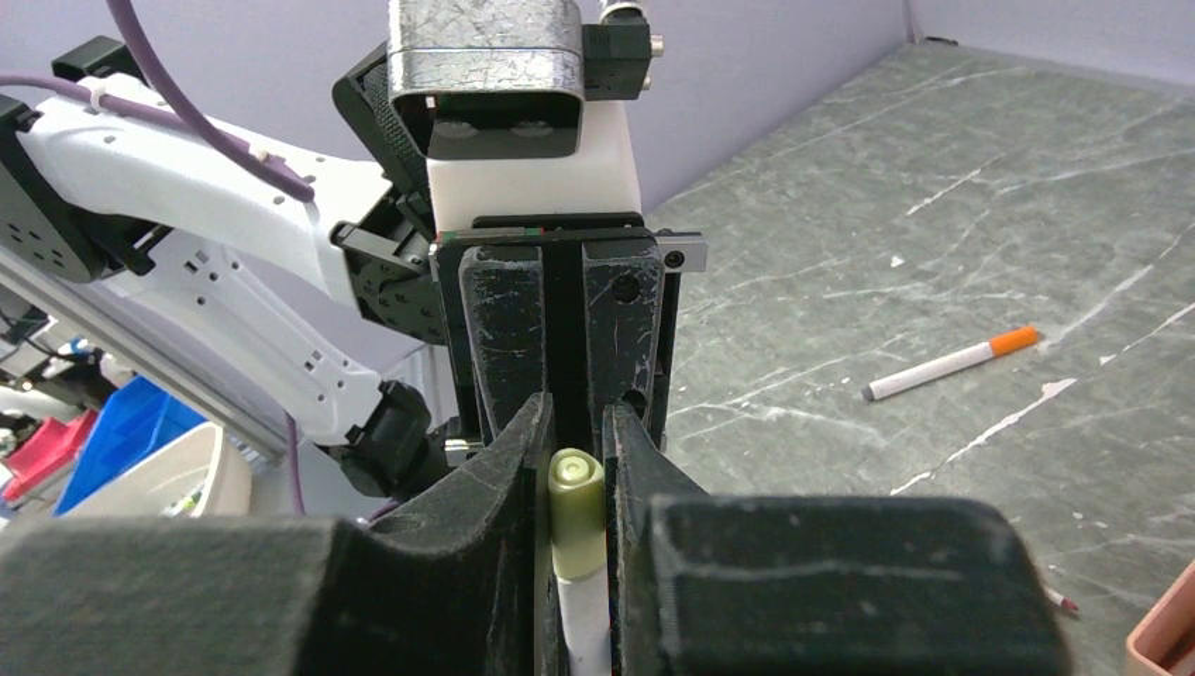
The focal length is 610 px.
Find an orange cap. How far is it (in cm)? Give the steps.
Pixel: (1018, 338)
Edge pixels: (992, 348), (1035, 333)
Size in the image = √((1035 - 992)² + (348 - 333)²) = 46 px
Actual size ≈ 3.1 cm
Distance from the camera = focal length · actual size / size in the image = 610 · 3.1 / 46 = 41.1 cm
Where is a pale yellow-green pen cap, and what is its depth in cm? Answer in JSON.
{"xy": [574, 471], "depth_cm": 12.2}
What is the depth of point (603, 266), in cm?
15.7
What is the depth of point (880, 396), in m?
0.456
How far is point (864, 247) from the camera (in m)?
0.575
